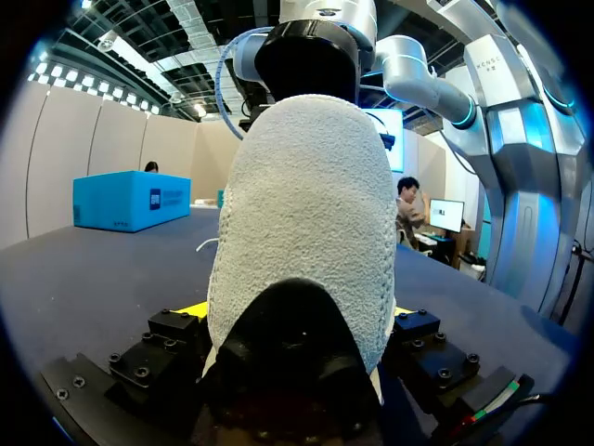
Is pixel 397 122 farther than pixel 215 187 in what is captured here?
No

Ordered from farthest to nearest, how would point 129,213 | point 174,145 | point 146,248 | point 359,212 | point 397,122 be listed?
point 174,145, point 397,122, point 129,213, point 146,248, point 359,212

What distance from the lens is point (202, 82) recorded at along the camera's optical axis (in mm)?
3566

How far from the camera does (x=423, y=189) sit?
2.18 meters

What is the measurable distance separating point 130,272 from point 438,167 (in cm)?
323.3

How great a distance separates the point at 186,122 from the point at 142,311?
9.524 feet

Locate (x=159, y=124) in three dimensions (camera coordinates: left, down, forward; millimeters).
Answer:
(1758, -1339, 1821)

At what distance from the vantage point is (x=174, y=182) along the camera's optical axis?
53.3cm

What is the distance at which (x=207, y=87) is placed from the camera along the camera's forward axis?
12.440 feet

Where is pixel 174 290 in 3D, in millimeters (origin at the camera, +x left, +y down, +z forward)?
(118, 61, 159)

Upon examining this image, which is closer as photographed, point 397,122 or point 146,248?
point 146,248

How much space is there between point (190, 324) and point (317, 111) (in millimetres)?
92

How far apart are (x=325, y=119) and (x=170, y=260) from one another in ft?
0.87

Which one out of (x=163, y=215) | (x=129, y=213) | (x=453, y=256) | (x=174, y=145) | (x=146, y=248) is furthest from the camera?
(x=174, y=145)

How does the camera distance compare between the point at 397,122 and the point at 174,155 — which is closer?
the point at 397,122

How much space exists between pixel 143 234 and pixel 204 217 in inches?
12.01

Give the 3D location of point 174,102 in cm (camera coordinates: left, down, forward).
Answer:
(347.4, -358.3, 397.7)

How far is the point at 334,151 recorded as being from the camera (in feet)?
0.17

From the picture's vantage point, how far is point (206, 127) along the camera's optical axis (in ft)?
7.49

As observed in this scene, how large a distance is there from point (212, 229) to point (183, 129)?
2538mm

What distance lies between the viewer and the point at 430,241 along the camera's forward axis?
69.66 inches

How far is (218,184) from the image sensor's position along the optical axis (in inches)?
96.05

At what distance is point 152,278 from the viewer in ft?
0.56
